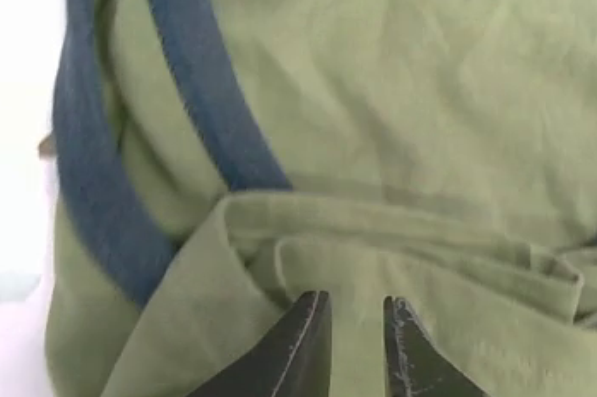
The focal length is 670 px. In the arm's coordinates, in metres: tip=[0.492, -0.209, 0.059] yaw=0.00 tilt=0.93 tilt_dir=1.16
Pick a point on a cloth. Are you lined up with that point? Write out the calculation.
Cloth: pixel (455, 79)
Where the gripper would land if lowered vertically: (286, 282)
Error right in the image ≈ 0.056 m
Error up in the image ≈ 0.061 m
Image right, in the arm's axes = (cos(yaw), sin(yaw)) = (cos(0.00), sin(0.00)) = (1.000, 0.000)
Image up, in the arm's axes = (-sin(yaw), cos(yaw)) = (0.000, 1.000)
Move = error right × image right + error up × image up = 0.056 × (1.000, 0.000) + 0.061 × (0.000, 1.000) = (0.056, 0.061) m
New position = tip + move = (0.492, -0.209) + (0.056, 0.061) = (0.548, -0.148) m
Length of the move = √(0.056² + 0.061²) = 0.083 m
Lined up (within 0.02 m)? 0.083 ≥ 0.02, so no
